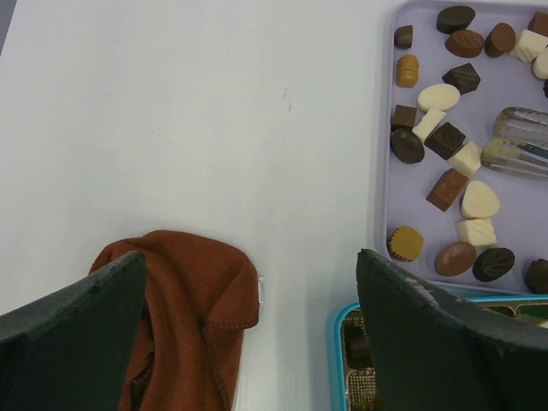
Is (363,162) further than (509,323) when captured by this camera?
Yes

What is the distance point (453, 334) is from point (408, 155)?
31.0 centimetres

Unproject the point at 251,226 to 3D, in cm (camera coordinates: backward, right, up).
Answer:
(-36.4, -2.2, -1.9)

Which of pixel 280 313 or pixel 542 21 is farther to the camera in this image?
pixel 542 21

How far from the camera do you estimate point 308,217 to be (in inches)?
14.39

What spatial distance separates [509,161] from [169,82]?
1.134ft

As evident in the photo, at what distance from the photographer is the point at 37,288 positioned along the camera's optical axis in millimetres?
349

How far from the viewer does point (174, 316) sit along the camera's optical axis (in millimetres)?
308

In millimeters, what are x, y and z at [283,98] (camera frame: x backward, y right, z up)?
(-403, 9, 110)

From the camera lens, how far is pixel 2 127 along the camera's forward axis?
40.0 centimetres

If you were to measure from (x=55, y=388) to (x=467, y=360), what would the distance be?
0.08 metres

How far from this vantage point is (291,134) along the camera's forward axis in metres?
0.39

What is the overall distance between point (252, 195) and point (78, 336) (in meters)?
0.29

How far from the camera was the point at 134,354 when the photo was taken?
0.28 meters

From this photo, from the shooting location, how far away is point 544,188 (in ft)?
1.21

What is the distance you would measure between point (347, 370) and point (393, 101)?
26.0 centimetres

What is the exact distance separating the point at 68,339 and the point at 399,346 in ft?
0.27

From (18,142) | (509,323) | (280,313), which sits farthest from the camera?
(18,142)

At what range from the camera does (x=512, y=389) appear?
0.200 feet

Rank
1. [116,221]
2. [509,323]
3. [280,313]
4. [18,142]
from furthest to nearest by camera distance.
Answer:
[18,142] > [116,221] > [280,313] > [509,323]

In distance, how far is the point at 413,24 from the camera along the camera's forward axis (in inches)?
16.66

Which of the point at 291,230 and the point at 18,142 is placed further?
the point at 18,142

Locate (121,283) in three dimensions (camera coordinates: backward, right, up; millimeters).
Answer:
(-116, -47, -24)
